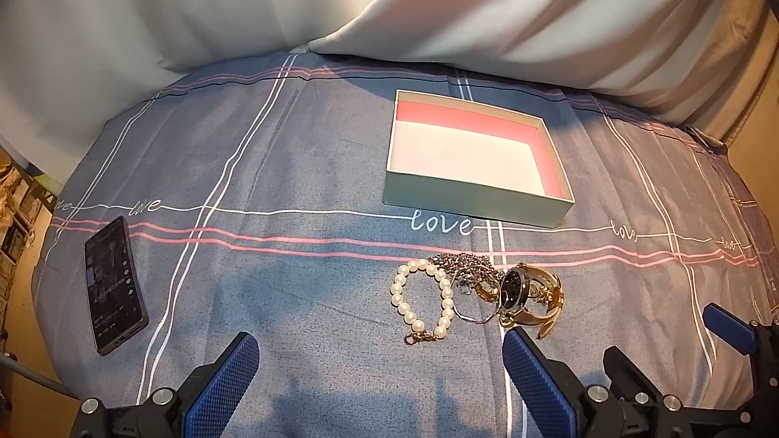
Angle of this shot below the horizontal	51°
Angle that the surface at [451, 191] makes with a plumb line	1°
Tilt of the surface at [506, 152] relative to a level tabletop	4°
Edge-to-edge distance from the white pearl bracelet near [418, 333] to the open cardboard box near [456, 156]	5.8 centimetres
